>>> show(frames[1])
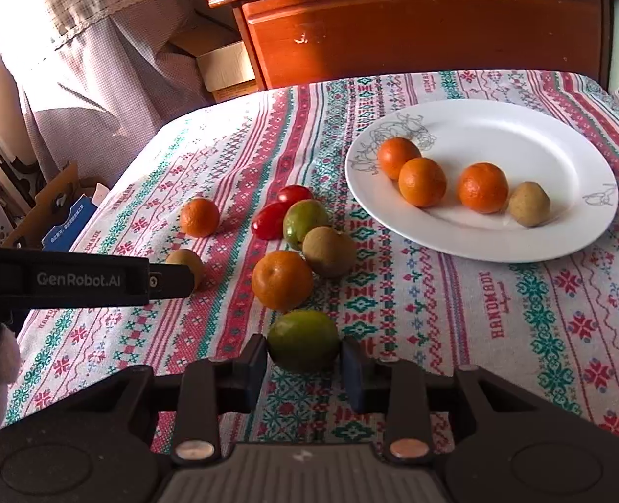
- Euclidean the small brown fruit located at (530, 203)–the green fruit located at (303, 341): 0.147m
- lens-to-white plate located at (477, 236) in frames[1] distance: 0.189m
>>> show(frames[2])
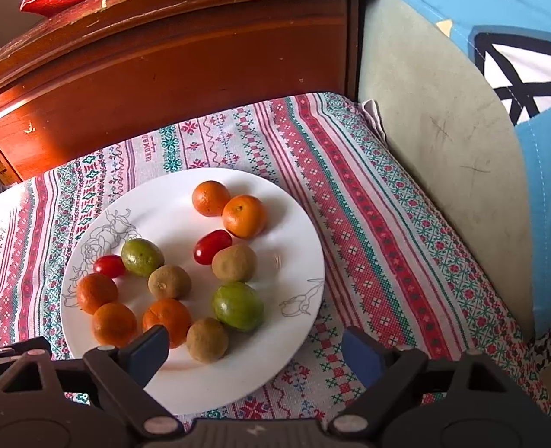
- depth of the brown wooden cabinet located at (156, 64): 0.278m
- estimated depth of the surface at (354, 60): 0.330m
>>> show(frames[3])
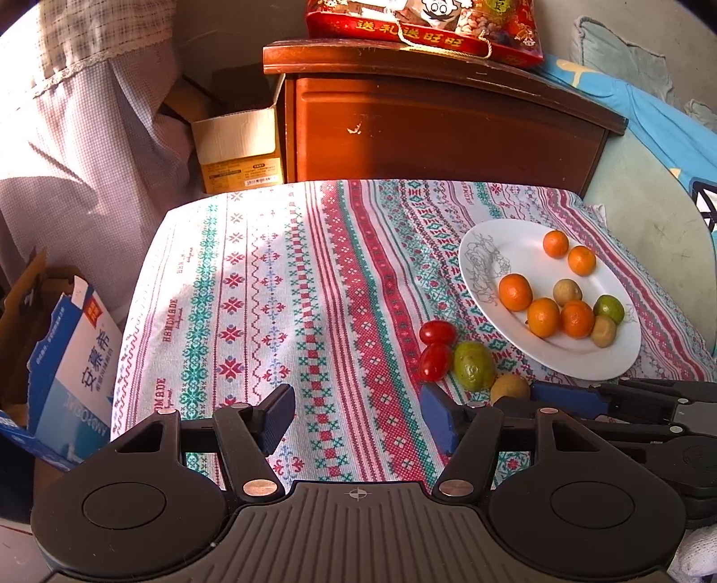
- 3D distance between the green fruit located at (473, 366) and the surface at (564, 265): 0.199m
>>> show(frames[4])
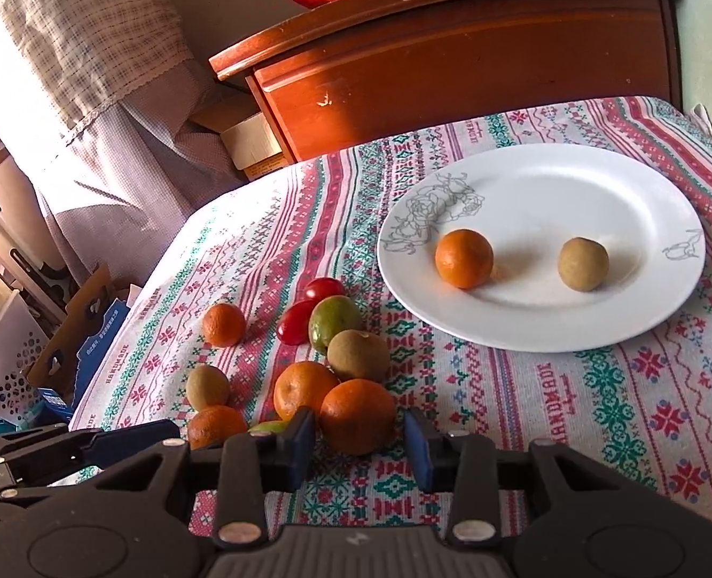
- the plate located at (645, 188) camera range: 0.205m
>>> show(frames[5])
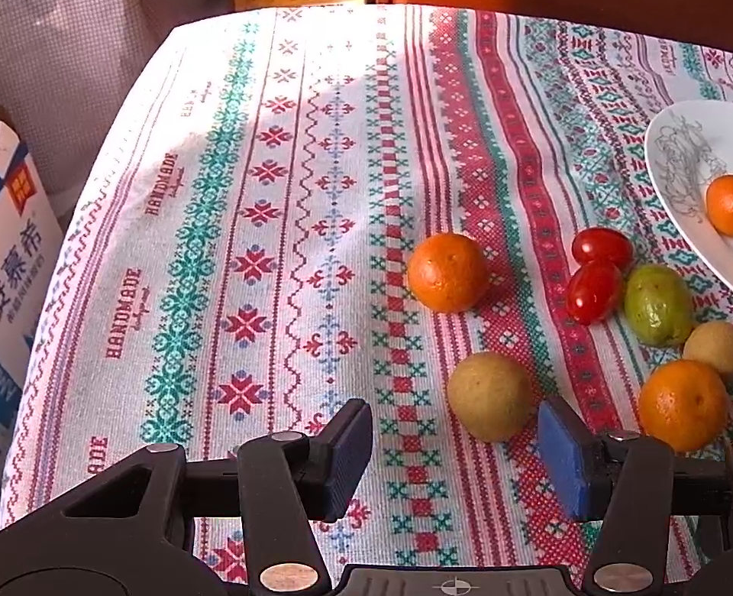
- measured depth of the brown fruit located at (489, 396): 0.169m
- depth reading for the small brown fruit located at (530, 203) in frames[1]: 0.177m
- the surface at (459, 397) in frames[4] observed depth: 0.165m
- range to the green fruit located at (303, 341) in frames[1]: 0.133m
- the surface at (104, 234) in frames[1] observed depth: 0.298m
